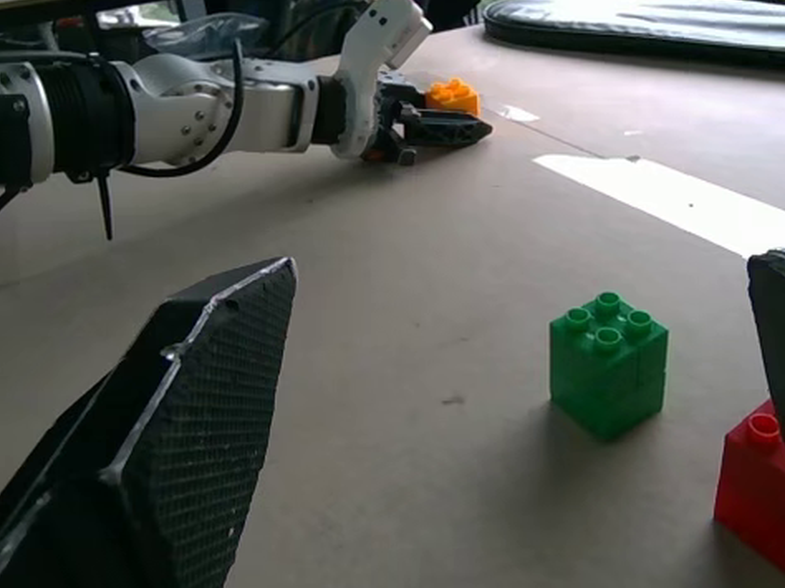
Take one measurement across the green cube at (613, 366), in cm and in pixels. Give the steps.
Physical size ~ 4.4 cm
Edge pixels: (550, 366), (666, 366)
Size in pixels = 666 - 550 = 116 px
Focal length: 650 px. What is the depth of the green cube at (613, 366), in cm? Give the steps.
Depth = focal length * physical size / size in pixels = 650 * 4.4 / 116 = 24.7 cm
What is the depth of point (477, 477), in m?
0.235
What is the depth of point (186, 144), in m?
0.387
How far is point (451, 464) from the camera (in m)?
0.241
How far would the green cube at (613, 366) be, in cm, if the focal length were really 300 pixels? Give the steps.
Depth = focal length * physical size / size in pixels = 300 * 4.4 / 116 = 11.4 cm
